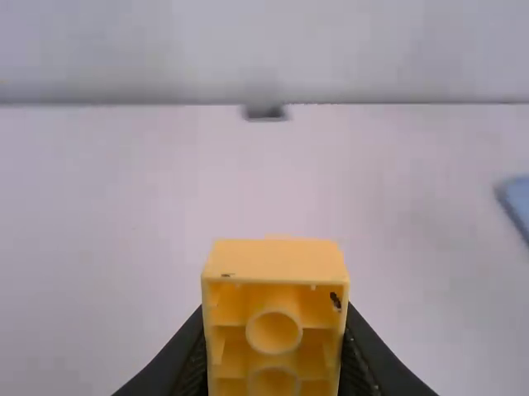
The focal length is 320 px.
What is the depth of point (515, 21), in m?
0.419
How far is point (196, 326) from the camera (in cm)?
7.5
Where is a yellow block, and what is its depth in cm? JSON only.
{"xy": [274, 257], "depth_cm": 7.5}
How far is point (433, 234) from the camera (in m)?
0.410
